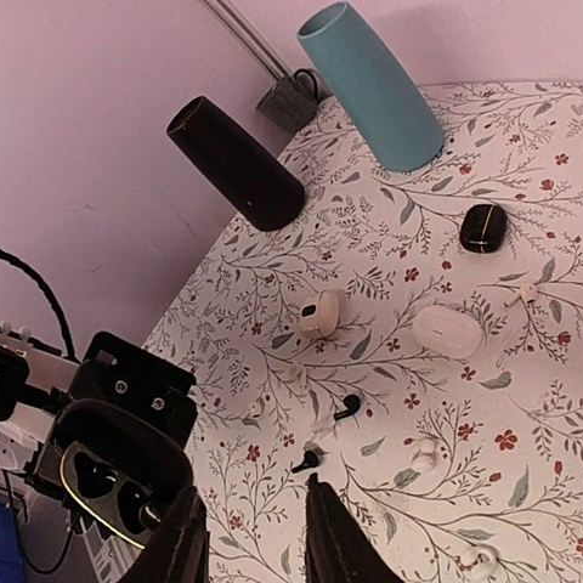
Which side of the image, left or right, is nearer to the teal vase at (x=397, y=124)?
right
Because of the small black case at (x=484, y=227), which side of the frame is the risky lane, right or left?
right
